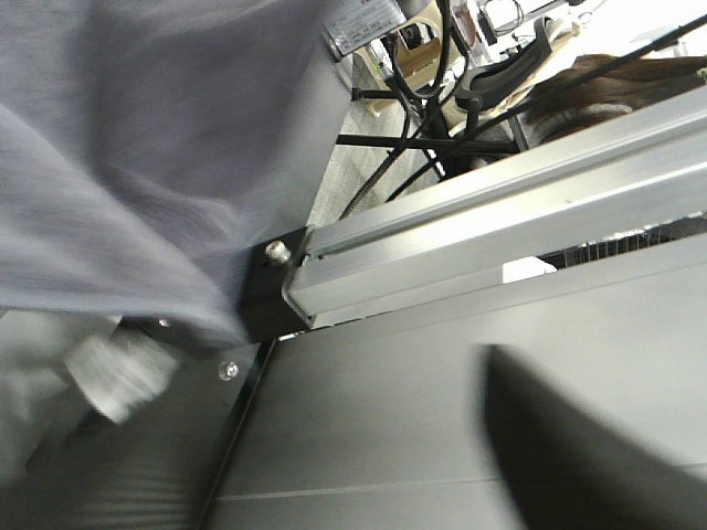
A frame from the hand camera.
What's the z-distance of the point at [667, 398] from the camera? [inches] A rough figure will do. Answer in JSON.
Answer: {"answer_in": 7}
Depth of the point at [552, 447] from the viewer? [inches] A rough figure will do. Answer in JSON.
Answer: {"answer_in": 3}
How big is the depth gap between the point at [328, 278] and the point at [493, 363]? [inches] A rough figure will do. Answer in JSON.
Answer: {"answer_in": 3}
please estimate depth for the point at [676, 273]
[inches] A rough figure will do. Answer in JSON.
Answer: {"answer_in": 8}
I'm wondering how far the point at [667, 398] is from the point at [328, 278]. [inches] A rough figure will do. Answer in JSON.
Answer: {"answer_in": 5}
